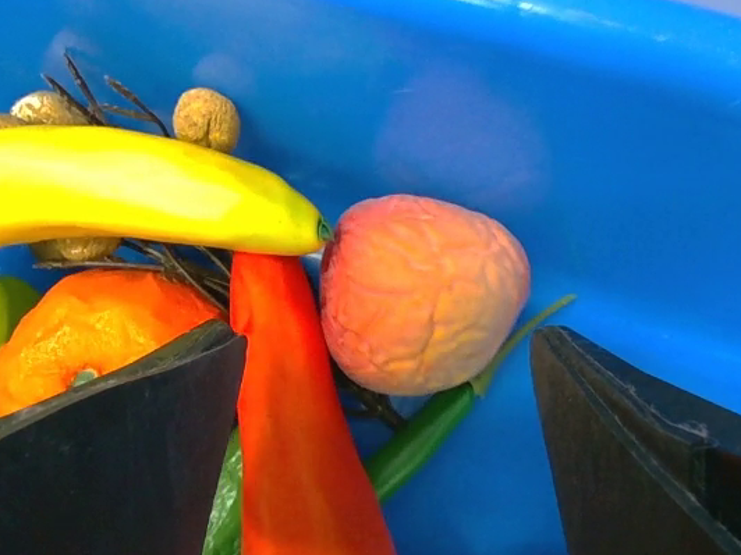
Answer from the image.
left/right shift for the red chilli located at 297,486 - Left: 2.3cm.
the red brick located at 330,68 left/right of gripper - No red brick in view.
